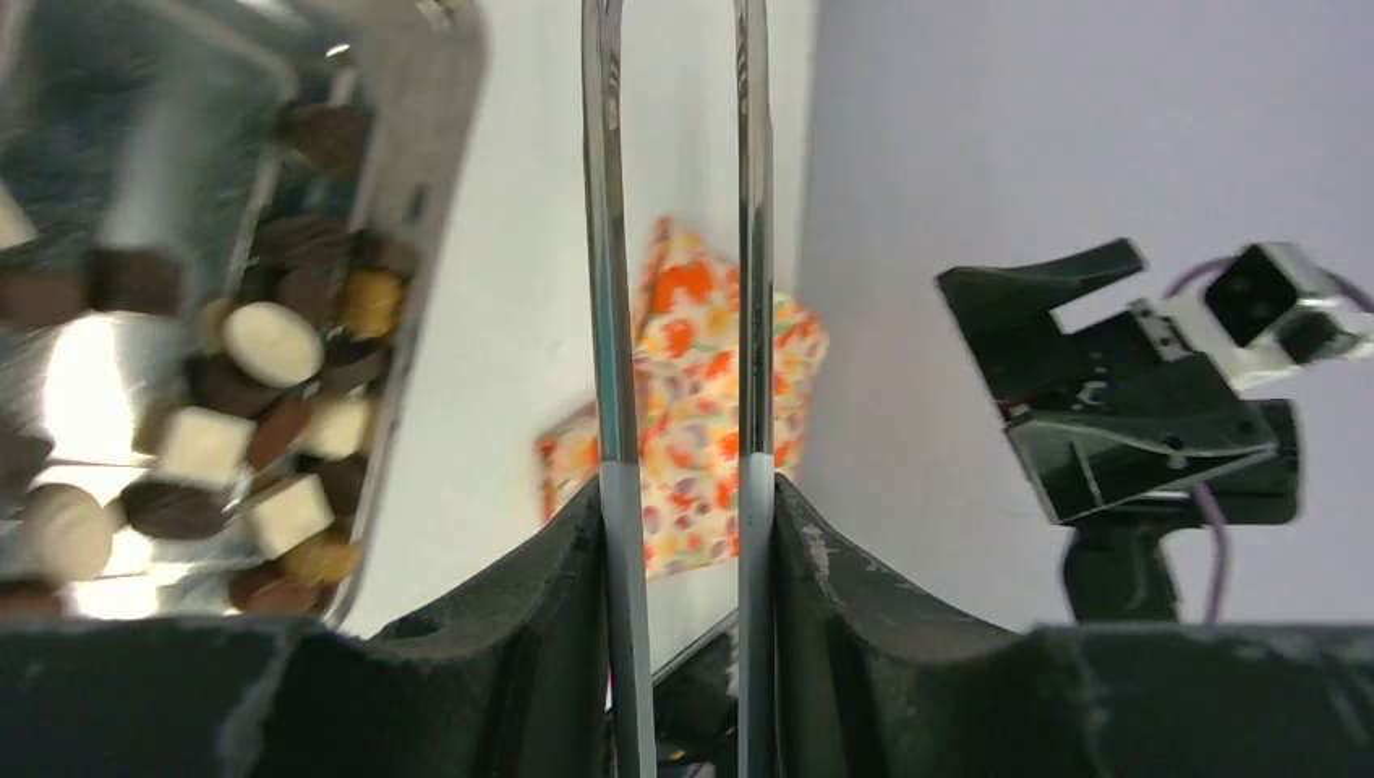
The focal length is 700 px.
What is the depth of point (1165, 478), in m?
0.32
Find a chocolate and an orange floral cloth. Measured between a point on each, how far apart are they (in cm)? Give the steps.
Chocolate: at (44, 295), depth ≈ 23.9 cm
Orange floral cloth: at (684, 324), depth ≈ 54.8 cm
Gap in the image plane ≈ 21.6 cm
Depth gap = 54.8 - 23.9 = 30.9 cm
Straight-line distance = √(gap in the image plane² + depth gap²) = √(21.6² + 30.9²) = 37.7 cm
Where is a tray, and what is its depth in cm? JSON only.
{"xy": [149, 85], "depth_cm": 26.0}
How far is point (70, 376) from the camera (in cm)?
25.1
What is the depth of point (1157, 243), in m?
0.66
